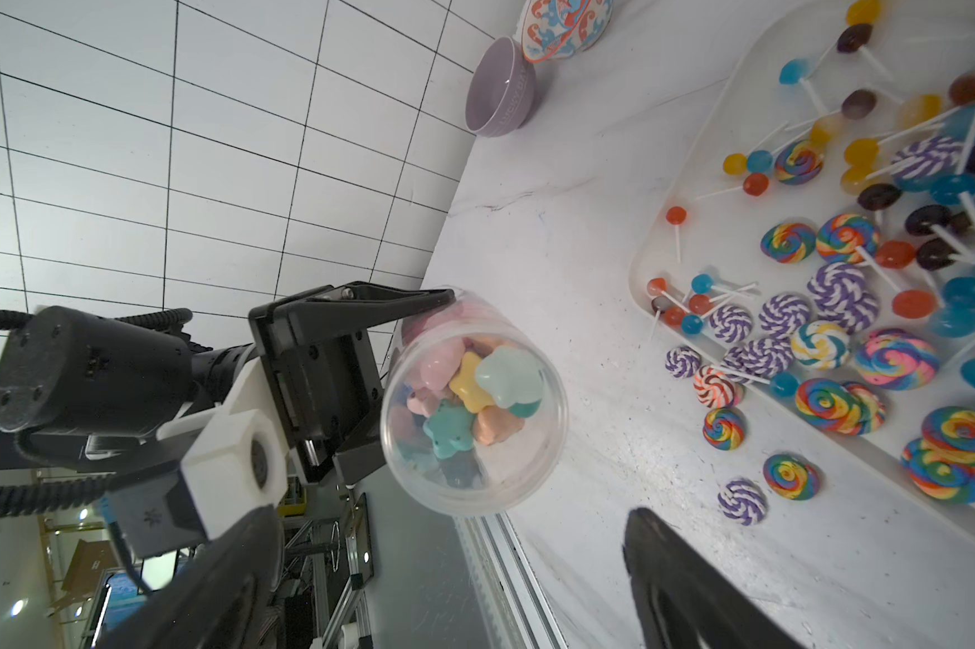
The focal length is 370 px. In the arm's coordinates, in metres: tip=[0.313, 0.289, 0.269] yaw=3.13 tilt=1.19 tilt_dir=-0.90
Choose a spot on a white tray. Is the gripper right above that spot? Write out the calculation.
White tray: at (800, 35)
Spot straight below the gripper: (810, 492)
Error right in the picture ≈ 0.065 m, ignoring height (the point only appears left of the landing spot because of the viewpoint)
Error up in the picture ≈ 0.271 m
Picture right, in the arm's axes = (cos(yaw), sin(yaw)) = (cos(3.13), sin(3.13)) = (-1.000, 0.012)
Picture up, in the arm's axes = (-sin(yaw), cos(yaw)) = (-0.012, -1.000)
Move = error right × picture right + error up × picture up = 0.065 × (-1.000, 0.012) + 0.271 × (-0.012, -1.000) = (-0.068, -0.270) m
Target = tip + move = (0.313, 0.289) + (-0.068, -0.270) = (0.245, 0.019) m
Distance to move = √((-0.068)² + (-0.270)²) = 0.278 m
Lined up (within 0.02 m)? 0.278 ≥ 0.02, so no
